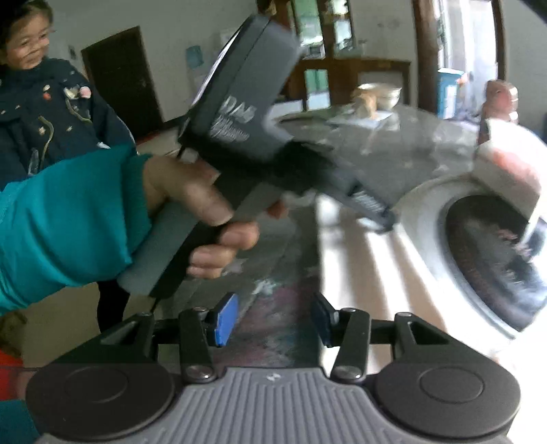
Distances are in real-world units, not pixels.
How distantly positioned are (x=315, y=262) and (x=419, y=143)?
34.9 centimetres

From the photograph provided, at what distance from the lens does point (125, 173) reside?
142mm

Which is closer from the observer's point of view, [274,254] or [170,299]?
[170,299]

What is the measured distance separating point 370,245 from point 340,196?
10.7cm

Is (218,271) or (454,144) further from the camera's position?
(454,144)

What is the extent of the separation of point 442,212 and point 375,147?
188 mm

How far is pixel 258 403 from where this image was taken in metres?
0.045

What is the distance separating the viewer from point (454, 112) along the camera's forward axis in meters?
2.415

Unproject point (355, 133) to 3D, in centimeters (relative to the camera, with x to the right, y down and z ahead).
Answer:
(15.8, -19.8, 44.4)

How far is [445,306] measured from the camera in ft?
0.525

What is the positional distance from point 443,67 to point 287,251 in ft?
13.603

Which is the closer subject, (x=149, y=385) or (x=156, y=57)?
(x=149, y=385)

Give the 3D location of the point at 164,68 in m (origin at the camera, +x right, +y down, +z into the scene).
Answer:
(-1.828, -2.816, 3.279)

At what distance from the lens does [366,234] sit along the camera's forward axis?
9.18 inches

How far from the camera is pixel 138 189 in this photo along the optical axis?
0.143 meters

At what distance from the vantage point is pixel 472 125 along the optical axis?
244.3cm

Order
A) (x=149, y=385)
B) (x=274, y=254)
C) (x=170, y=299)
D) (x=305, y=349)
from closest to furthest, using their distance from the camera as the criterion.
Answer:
(x=149, y=385) → (x=305, y=349) → (x=170, y=299) → (x=274, y=254)

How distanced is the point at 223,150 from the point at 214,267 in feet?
0.260

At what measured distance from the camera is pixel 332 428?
0.122ft

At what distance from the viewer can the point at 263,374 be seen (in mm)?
55

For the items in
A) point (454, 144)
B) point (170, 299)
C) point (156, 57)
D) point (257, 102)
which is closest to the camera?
point (257, 102)

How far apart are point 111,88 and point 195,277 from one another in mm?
4673

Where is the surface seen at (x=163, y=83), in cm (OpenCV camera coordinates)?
(-185.1, -257.7, 344.1)
